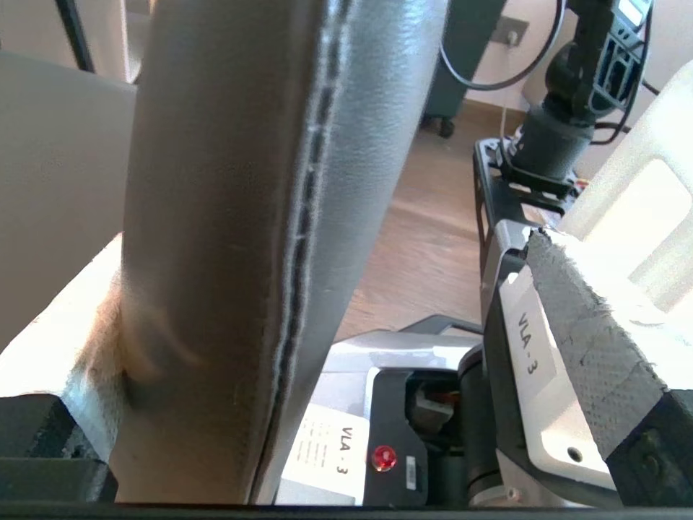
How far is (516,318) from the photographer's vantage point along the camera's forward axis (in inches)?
16.78

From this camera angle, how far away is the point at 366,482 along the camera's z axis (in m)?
0.556

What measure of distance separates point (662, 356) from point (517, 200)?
522 millimetres

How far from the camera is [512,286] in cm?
45.7

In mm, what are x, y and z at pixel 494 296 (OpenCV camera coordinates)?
(146, 36, 485)

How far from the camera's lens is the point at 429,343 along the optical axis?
0.723 meters

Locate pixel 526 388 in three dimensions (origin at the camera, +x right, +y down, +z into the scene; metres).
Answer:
(0.138, 0.100, 0.378)

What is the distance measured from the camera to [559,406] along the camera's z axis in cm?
34.4

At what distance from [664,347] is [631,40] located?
499 millimetres

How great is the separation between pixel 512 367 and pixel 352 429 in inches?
10.24

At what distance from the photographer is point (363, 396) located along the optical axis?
63.5cm

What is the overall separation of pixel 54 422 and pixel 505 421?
0.376m

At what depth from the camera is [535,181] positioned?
23.54 inches

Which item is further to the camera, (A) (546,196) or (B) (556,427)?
(A) (546,196)

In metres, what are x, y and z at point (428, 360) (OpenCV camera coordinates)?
(0.116, 0.144, 0.691)

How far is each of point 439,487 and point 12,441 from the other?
56.9 centimetres

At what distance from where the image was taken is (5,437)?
66 millimetres

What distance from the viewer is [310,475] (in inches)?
21.46

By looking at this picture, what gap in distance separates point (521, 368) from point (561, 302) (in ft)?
0.981
